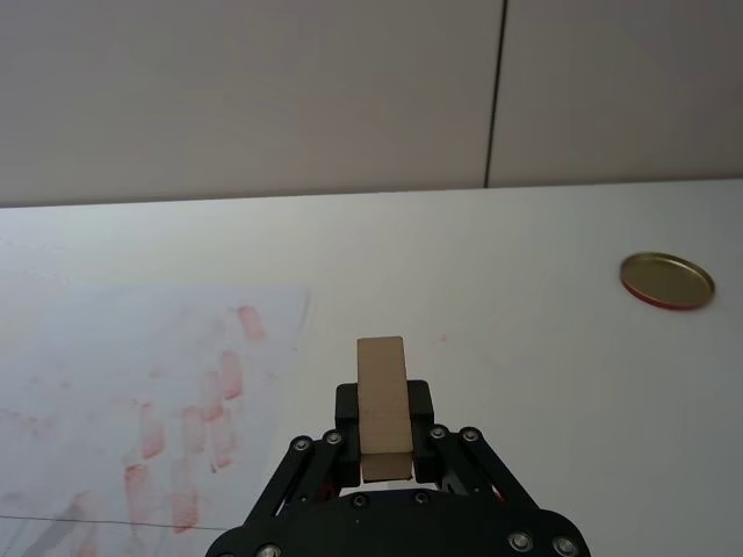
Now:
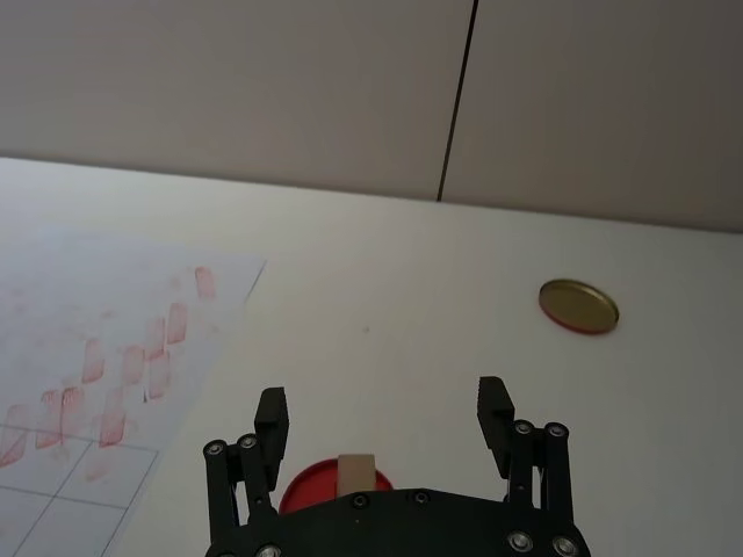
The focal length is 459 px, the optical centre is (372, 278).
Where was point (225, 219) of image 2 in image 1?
[258, 248]
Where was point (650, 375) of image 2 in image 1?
out of view
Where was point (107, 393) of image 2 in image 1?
[172, 467]
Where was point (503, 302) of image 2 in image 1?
[580, 291]
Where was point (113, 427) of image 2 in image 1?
[186, 506]
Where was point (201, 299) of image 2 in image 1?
[251, 342]
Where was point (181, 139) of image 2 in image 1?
[196, 169]
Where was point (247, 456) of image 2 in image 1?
on the gripper
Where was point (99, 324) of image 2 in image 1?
[149, 388]
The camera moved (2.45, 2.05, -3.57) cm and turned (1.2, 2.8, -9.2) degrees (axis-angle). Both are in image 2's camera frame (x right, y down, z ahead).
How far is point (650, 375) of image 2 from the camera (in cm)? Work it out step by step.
In image 1: out of view, so can't triangulate
Estimated depth ≈ 33.2 cm
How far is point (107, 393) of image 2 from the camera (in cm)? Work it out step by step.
In image 1: (172, 467)
Lens distortion: small
Corrected for the turn = (172, 467) rotated by (-1.2, -2.8, 9.2) degrees = (113, 446)
Disparity in y = 446 - 393 = 53 px
Pixels from centre = 446 - 278 = 168 px
Depth = (focal length · move down - pixels from centre · move ahead) / disparity = (459 · 2.05 - 168 · (-3.57)) / 53 = (940.95 - (-599.76)) / 53 = 1540.71 / 53 = 29.1 cm
